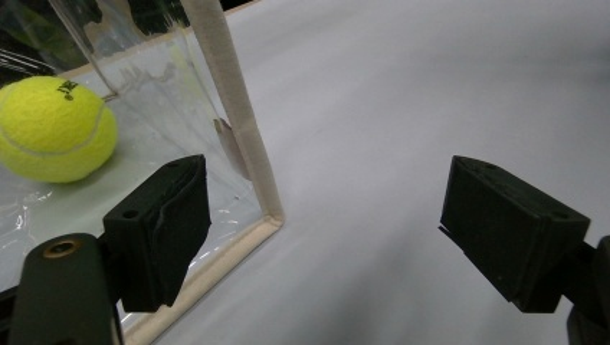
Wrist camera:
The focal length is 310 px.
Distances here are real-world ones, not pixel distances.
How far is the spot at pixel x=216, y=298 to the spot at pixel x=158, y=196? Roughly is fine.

8 cm.

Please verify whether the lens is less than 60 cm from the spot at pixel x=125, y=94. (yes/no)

Yes.

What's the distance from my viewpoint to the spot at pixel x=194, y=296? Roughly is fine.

14 cm.

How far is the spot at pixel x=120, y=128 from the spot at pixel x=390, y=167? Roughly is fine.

22 cm.

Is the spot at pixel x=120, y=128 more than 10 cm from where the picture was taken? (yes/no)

Yes.

